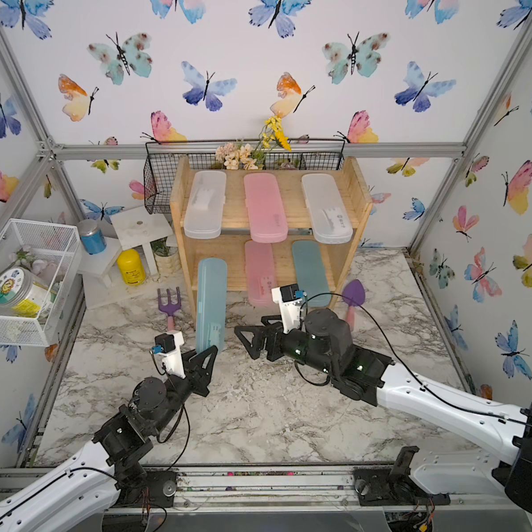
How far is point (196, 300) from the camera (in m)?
0.727
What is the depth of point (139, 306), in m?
1.083
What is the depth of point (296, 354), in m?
0.630
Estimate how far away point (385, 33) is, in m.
0.770
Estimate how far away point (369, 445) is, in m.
0.817
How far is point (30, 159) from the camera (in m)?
0.910
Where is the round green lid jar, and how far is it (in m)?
(16, 287), 0.639 m
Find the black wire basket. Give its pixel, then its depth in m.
(160, 159), 0.954 m
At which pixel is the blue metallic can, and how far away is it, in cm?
(92, 238), 97.4 cm
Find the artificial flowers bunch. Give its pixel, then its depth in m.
(237, 155), 0.829 m
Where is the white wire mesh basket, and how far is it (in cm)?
(22, 295), 63.7 cm
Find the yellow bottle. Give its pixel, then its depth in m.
(133, 272), 1.060 m
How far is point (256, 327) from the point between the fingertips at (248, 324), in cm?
9.7
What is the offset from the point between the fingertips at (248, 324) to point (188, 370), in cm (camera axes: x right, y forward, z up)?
-12.1, -7.0, -8.3
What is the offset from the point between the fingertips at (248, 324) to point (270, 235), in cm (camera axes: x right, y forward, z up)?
4.0, -7.1, 18.4
